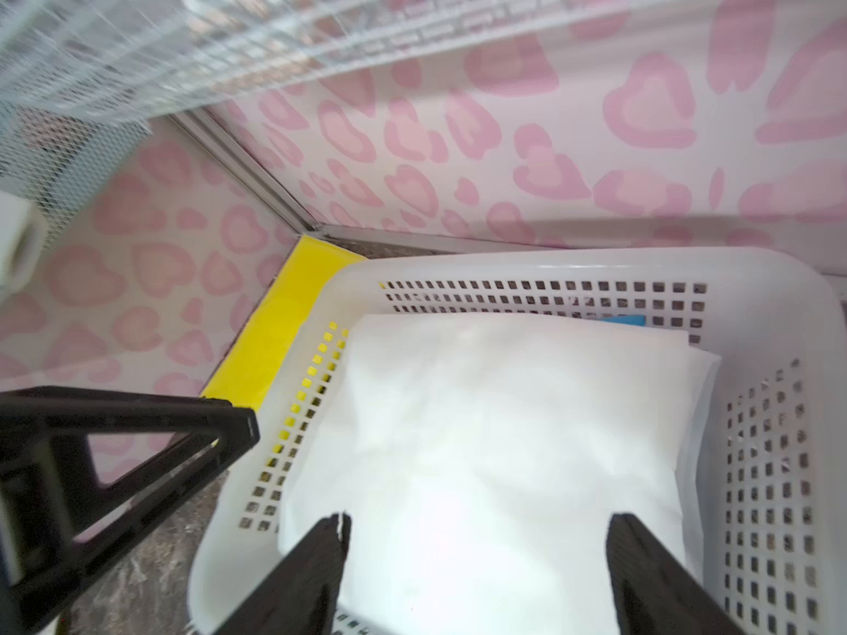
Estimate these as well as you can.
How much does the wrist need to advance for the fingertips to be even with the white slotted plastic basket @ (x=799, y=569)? Roughly 3.1 cm ahead of the tips.
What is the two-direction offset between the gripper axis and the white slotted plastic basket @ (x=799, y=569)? Translate 13.3 cm to the right and 5.9 cm down.
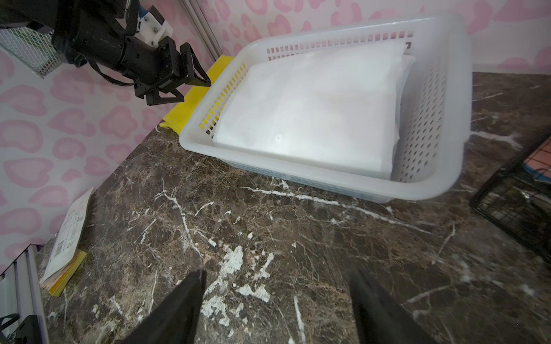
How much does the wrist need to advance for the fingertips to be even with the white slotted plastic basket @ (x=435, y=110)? Roughly 15.4 cm ahead of the tips.
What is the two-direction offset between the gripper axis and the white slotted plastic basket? Translate 17.4 cm to the right and 5.1 cm up.
